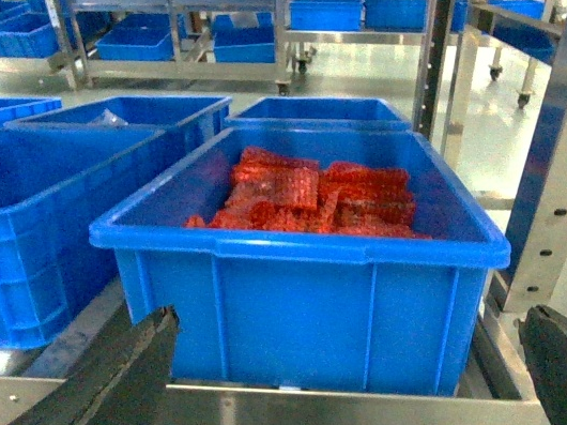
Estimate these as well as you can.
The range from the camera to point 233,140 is 76.7 centimeters.
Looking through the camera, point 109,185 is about 58.5 centimeters away.
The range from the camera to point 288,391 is 38.6 centimeters.
